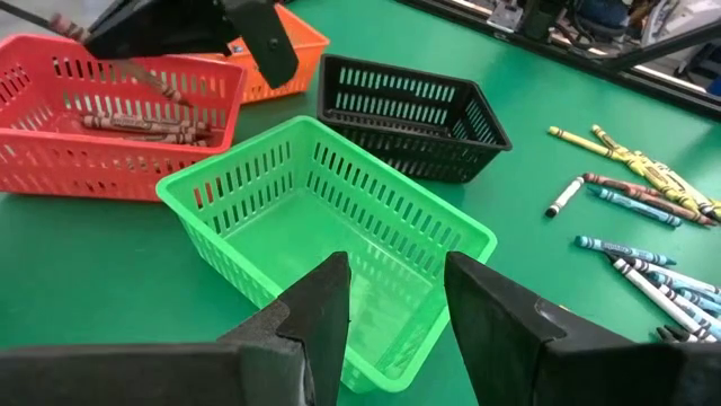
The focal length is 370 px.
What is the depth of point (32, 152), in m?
0.20
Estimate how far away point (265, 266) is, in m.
0.23
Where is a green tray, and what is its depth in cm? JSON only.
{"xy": [327, 214], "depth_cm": 26.9}
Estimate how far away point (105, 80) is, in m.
0.27
